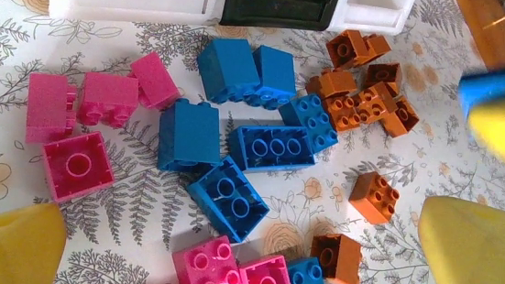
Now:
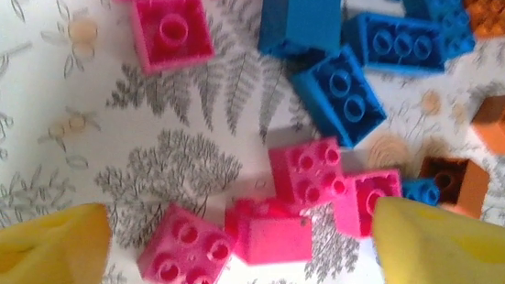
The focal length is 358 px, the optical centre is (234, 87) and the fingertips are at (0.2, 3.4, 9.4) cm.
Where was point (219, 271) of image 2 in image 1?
out of view
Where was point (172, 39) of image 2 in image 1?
[77, 172]
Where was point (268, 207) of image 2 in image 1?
out of view
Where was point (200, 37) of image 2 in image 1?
[101, 167]
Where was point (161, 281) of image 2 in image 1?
out of view
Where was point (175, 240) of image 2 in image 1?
out of view
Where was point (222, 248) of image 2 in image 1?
out of view
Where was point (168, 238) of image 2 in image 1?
out of view
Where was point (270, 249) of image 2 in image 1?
out of view
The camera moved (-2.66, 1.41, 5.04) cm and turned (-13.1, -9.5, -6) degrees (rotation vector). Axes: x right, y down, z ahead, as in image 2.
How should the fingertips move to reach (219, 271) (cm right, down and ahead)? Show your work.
Same point in image 1: out of view, so can't triangulate
Depth: about 15.5 cm
Right of the camera = (x - centre x) * depth / focal length = (219 - 234) * 15.5 / 358 = -0.6 cm
Down from the camera = (y - centre y) * depth / focal length = (271 - 87) * 15.5 / 358 = 8.0 cm
From the fingertips = (right, down, depth) - fingertips = (-0.6, 8.0, 15.5) - (0.2, 3.4, 9.4) = (-0.8, 4.6, 6.1) cm
Is that point where the fingertips would close? no
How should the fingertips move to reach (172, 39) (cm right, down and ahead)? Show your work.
Same point in image 1: (77, 172)
Lens distortion: small
Corrected for the turn = (77, 172) rotated by (13.1, 9.5, 6) degrees = (143, 74)
Parallax in y = 74 - 39 = 35 px
Pixels from centre = 74 - 87 = -13 px
Depth = (focal length * move down - pixels from centre * move ahead) / parallax = (358 * 1.41 - (-13) * 5.04) / 35 = (504.78 - (-65.52)) / 35 = 570.3 / 35 = 16.3 cm
Right of the camera = (x - centre x) * depth / focal length = (172 - 234) * 16.3 / 358 = -2.8 cm
Down from the camera = (y - centre y) * depth / focal length = (39 - 87) * 16.3 / 358 = -2.2 cm
From the fingertips = (right, down, depth) - fingertips = (-2.8, -2.2, 16.3) - (0.2, 3.4, 9.4) = (-3.0, -5.6, 6.9) cm
Is that point where the fingertips would close? no
